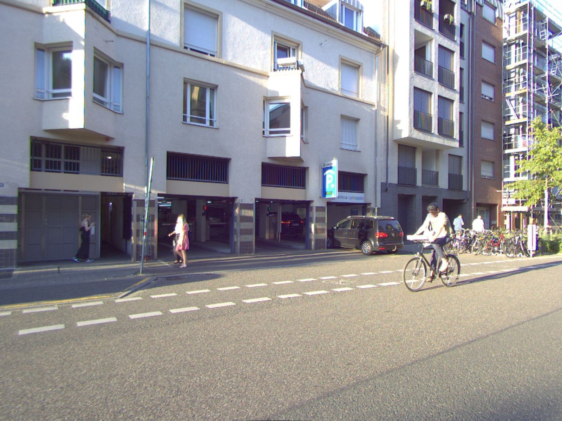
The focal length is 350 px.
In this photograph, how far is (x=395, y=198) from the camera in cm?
2002

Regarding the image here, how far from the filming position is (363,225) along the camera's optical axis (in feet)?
50.1

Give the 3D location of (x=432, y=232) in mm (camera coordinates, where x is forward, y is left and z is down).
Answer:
(7350, -3197, 453)

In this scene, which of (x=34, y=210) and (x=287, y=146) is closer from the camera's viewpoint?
(x=34, y=210)

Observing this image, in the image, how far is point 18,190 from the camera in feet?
36.6

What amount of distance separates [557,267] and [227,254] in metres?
10.7

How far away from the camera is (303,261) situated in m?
12.2

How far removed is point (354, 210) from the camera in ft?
65.2

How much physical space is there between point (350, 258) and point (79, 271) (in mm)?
8948

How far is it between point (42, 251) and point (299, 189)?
33.6 ft

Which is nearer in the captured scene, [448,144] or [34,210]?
[34,210]

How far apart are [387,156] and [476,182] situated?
32.1 ft

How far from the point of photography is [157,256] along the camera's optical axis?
40.2 ft

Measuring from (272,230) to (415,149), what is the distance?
9.81m

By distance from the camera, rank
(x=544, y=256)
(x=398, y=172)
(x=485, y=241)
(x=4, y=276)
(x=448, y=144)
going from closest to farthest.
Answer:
(x=4, y=276), (x=544, y=256), (x=485, y=241), (x=398, y=172), (x=448, y=144)

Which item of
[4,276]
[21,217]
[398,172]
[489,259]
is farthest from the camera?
[398,172]

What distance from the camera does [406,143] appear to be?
20.3m

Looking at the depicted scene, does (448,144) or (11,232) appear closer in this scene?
(11,232)

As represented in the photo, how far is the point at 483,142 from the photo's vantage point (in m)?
25.6

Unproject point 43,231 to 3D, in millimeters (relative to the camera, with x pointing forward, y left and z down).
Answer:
(11583, 8028, 664)

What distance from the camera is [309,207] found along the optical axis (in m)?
16.5

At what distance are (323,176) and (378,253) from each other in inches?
166

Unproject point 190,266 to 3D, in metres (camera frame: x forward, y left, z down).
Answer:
(10.69, 2.81, 1.68)
